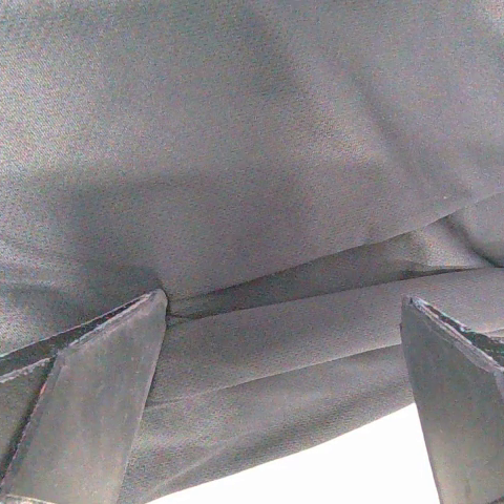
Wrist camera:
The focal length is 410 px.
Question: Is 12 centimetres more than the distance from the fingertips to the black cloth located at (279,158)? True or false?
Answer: True.

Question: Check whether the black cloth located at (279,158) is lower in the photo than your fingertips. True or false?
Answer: False.

